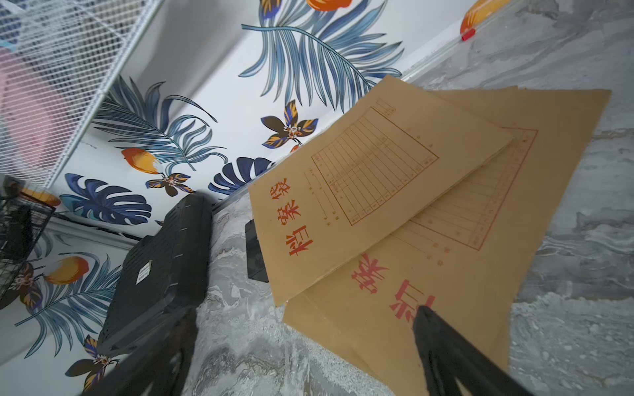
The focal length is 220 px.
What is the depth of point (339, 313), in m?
0.284
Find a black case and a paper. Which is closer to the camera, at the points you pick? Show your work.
Black case: pixel (172, 287), depth ≈ 45.1 cm
Paper: pixel (406, 145), depth ≈ 32.8 cm
Comparison: 32.8 < 45.1
Closer to the camera: paper
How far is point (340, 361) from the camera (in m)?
0.269
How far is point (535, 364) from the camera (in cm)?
17.8
